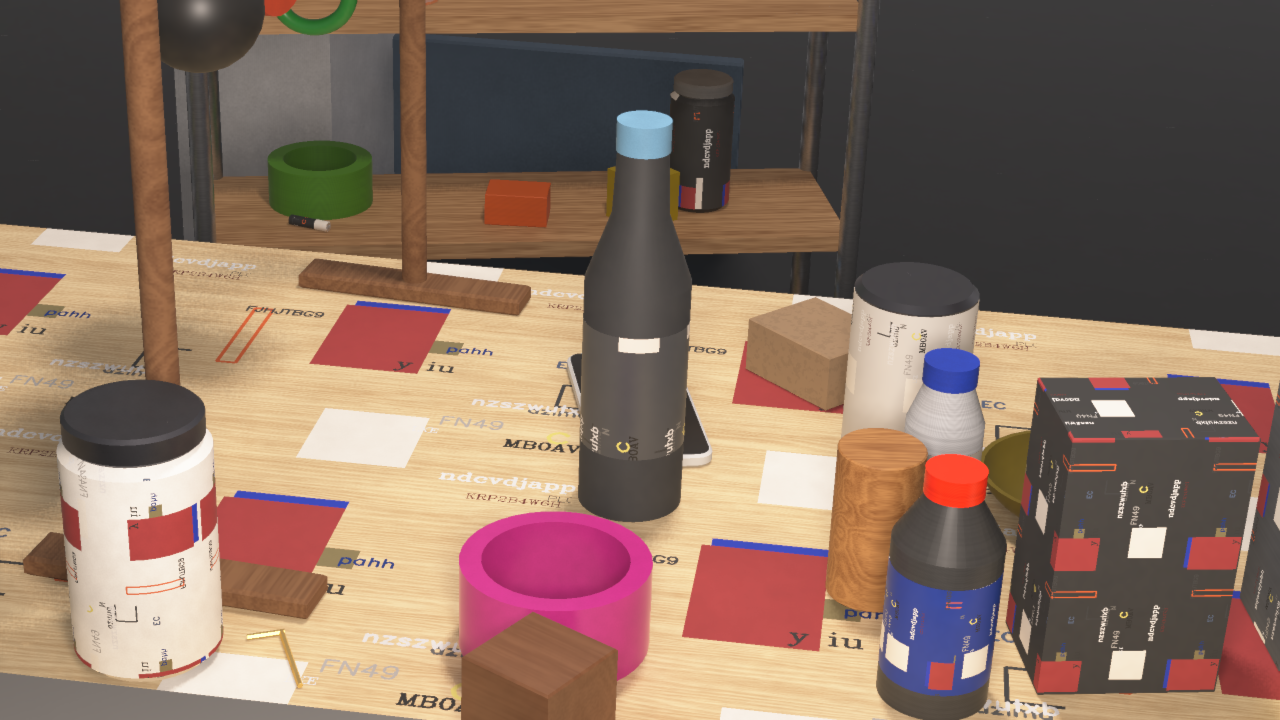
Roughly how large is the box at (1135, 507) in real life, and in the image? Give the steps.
Physical span ≈ 16.0 cm
Edges: (1111, 693), (1153, 377)
Span in pixels = √((1153 - 1111)² + (693 - 377)²) = 319 px
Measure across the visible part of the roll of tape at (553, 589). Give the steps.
Physical span ≈ 9.7 cm
Edges: (459, 574), (650, 605)
Span in pixels = √((650 - 459)² + (605 - 574)²) = 193 px
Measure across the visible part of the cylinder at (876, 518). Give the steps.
Physical span ≈ 9.8 cm
Edges: (868, 611), (884, 428)
Span in pixels = √((884 - 868)² + (611 - 428)²) = 184 px
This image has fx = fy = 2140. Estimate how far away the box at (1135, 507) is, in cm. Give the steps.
Depth = focal length × physical span / span in pixels = 2140 × 16.0 / 319 = 107.3 cm
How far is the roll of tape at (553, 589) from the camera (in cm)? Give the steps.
Depth = focal length × physical span / span in pixels = 2140 × 9.7 / 193 = 107.6 cm
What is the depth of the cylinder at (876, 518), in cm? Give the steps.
Depth = focal length × physical span / span in pixels = 2140 × 9.8 / 184 = 114.0 cm
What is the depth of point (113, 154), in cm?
373.4
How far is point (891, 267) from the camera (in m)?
1.288
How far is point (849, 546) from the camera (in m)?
1.130
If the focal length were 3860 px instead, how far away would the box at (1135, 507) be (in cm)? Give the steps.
Depth = focal length × physical span / span in pixels = 3860 × 16.0 / 319 = 193.6 cm
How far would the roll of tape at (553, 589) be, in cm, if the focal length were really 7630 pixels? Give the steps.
Depth = focal length × physical span / span in pixels = 7630 × 9.7 / 193 = 383.5 cm
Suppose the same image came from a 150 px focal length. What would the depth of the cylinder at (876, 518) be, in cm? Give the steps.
Depth = focal length × physical span / span in pixels = 150 × 9.8 / 184 = 8.0 cm
